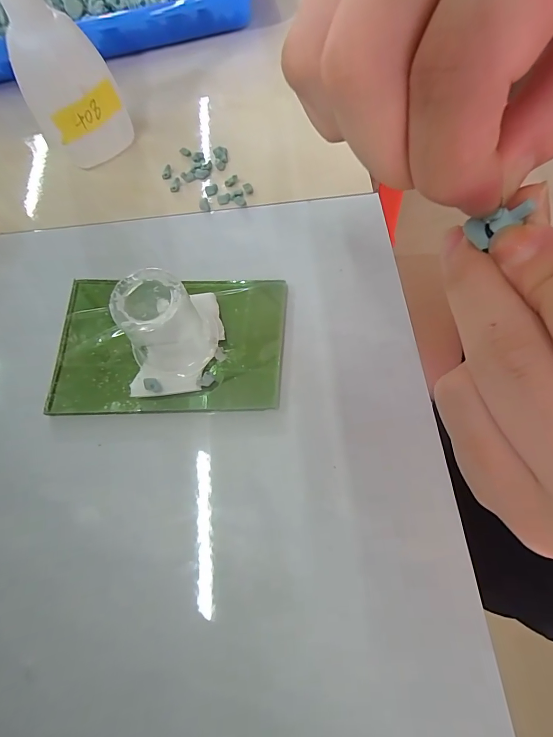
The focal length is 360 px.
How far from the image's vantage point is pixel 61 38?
6.58 inches

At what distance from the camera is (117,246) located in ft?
0.635

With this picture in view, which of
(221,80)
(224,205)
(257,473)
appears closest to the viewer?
(257,473)

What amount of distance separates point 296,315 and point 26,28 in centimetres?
17.2

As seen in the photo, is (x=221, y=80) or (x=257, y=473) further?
(x=221, y=80)

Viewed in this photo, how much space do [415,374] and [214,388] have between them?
88 millimetres

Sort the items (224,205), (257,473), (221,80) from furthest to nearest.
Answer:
1. (221,80)
2. (224,205)
3. (257,473)

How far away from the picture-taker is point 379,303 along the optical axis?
0.172 metres

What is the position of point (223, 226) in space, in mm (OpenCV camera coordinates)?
(-29, -76, 196)

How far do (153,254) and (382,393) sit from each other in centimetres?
13.4

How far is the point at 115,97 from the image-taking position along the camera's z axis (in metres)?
0.195

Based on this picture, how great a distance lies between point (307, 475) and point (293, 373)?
44 mm

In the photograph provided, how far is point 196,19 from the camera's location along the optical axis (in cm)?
22.9

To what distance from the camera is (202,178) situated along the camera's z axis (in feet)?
0.678

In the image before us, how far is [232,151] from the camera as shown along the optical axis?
0.695ft

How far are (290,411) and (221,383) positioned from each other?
32mm

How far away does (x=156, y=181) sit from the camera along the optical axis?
0.208 m

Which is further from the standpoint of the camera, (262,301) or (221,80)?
(221,80)

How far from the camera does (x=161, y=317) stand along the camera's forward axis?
0.131 m

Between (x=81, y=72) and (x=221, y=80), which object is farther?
(x=221, y=80)

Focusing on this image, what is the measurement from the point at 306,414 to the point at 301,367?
0.022 m

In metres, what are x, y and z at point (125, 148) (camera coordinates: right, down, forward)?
(-0.090, -0.130, 0.215)

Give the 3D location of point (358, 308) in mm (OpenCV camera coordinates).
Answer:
(39, -28, 172)
